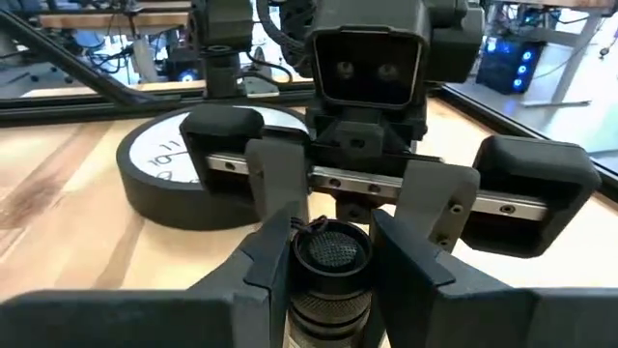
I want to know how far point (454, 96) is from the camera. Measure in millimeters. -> 537
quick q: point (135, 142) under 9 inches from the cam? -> No.
